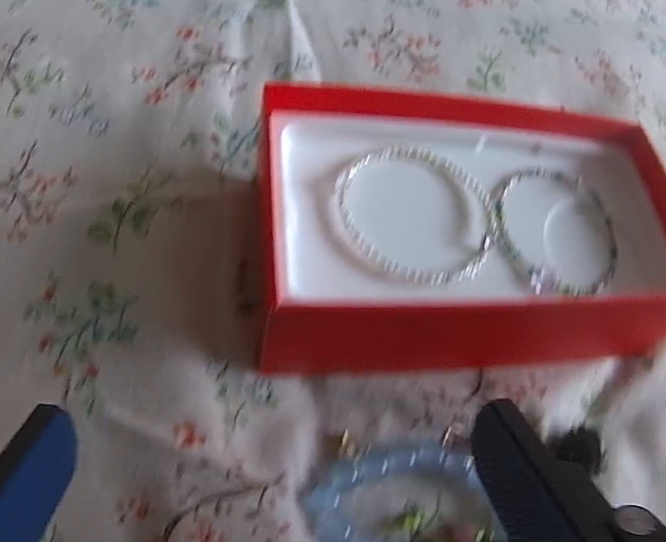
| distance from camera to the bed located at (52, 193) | 0.21 metres |
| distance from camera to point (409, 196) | 0.21 metres |
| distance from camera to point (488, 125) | 0.22 metres |
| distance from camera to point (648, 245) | 0.21 metres |
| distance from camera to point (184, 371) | 0.20 metres |
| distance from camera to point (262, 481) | 0.18 metres |
